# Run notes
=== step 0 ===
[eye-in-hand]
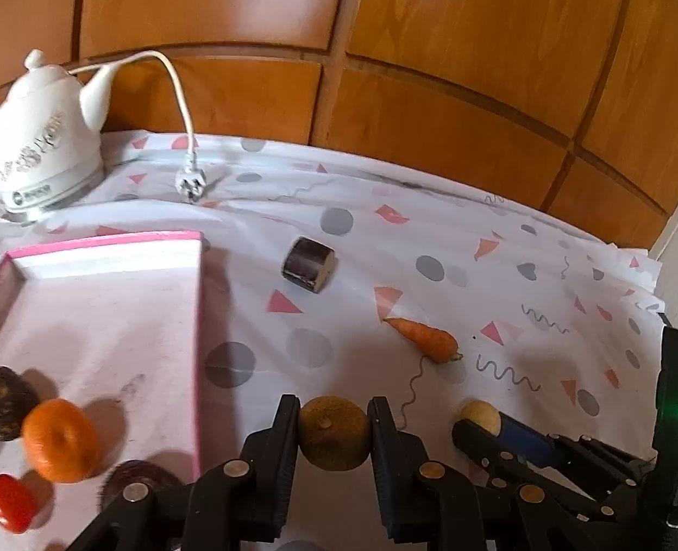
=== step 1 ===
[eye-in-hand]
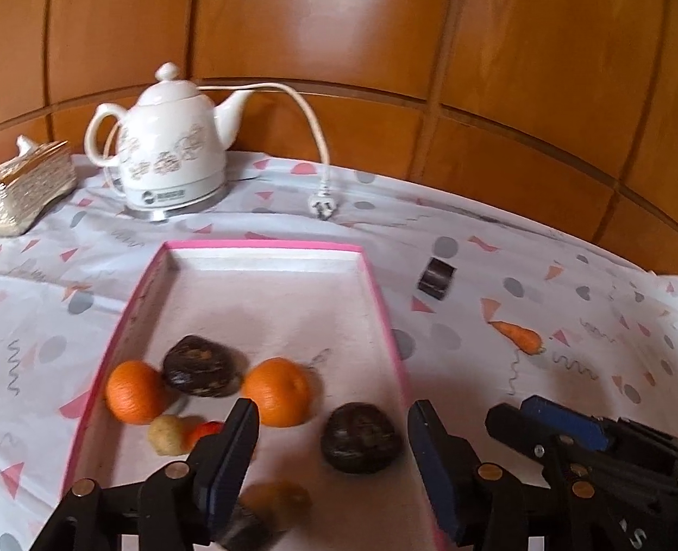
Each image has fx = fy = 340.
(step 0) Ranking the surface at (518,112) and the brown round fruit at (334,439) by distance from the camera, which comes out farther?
surface at (518,112)
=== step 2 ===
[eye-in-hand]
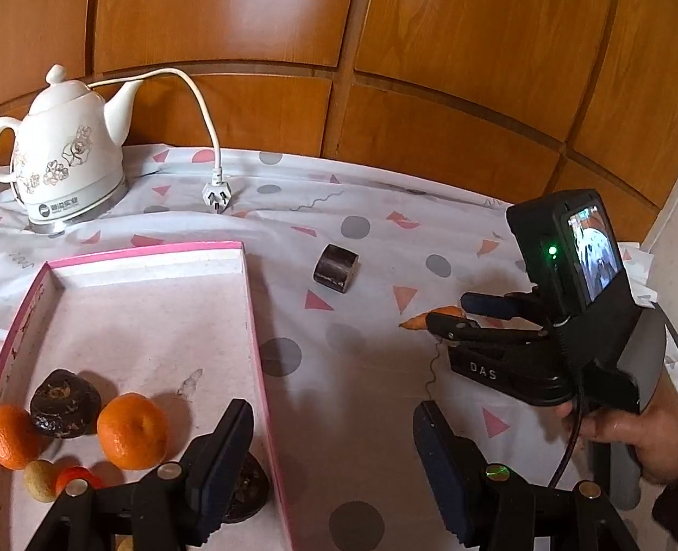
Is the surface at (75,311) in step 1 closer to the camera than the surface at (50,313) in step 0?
no
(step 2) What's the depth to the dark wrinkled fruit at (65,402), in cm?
12.7
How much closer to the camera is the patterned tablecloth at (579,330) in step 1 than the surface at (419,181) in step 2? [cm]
13.9
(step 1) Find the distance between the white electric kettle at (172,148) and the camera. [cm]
33.4
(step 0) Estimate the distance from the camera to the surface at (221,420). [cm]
15.4
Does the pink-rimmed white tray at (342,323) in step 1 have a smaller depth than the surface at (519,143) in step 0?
yes
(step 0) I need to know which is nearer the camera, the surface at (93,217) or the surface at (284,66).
surface at (93,217)
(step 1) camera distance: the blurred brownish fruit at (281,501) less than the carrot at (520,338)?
yes
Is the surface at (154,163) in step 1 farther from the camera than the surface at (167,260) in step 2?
yes
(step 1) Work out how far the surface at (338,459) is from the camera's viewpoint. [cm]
15.5
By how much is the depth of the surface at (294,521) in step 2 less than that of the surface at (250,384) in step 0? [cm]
4.1
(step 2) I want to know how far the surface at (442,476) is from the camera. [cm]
7.4
